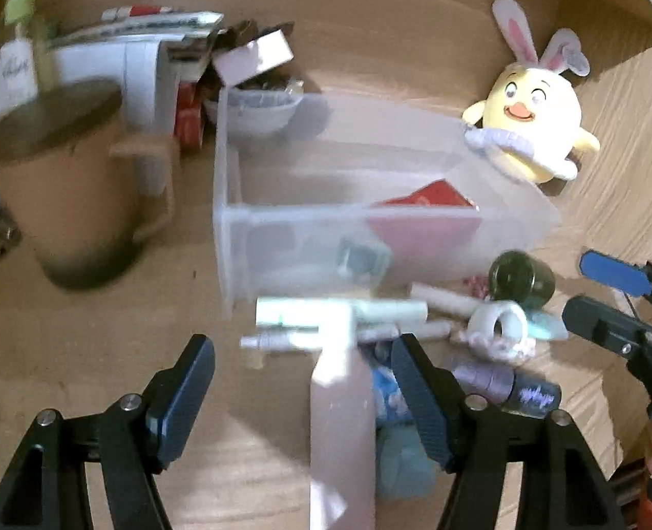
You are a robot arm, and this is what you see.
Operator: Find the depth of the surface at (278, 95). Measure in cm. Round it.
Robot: Approximately 23 cm.
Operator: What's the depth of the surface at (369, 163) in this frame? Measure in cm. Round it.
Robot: I'd say 31 cm.
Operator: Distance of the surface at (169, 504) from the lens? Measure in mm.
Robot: Somewhere near 103 mm.
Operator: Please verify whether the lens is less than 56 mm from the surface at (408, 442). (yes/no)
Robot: no
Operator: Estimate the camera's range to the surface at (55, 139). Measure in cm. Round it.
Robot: Estimated at 9 cm.
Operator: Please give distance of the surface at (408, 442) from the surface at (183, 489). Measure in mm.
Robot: roughly 108 mm
